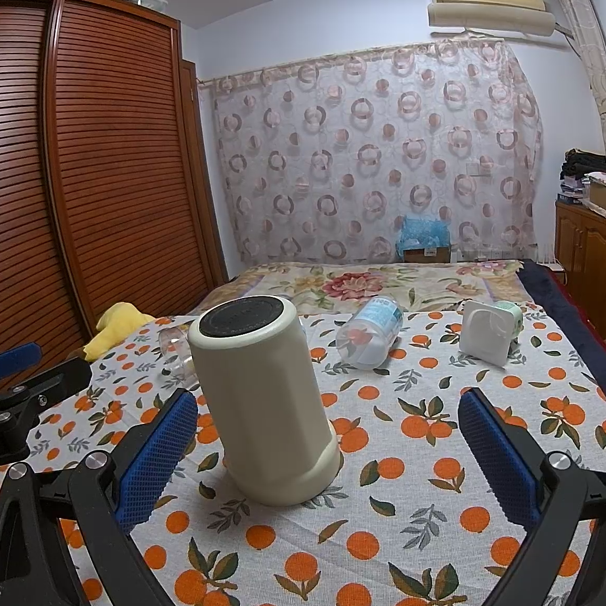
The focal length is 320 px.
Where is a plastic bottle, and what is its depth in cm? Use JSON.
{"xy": [365, 338], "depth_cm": 33.3}
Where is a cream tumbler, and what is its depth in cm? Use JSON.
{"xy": [252, 359], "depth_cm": 16.4}
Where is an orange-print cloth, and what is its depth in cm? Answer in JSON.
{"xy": [409, 537], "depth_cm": 16.3}
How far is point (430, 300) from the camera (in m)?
1.125
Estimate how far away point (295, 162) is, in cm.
211.3
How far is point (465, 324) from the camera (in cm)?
33.9
